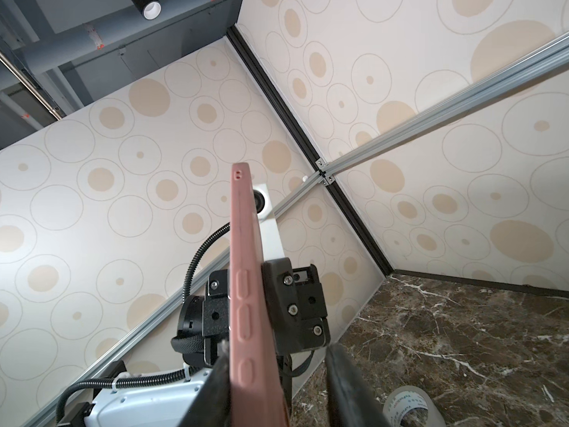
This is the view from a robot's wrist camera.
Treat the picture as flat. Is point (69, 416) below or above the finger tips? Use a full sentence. Point (69, 416) appears below the finger tips in the picture.
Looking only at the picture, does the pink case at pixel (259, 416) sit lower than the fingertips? Yes.
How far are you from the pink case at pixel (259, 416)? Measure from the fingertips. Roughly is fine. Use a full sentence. From the end effector fingertips to the pink case it is 1 inch.
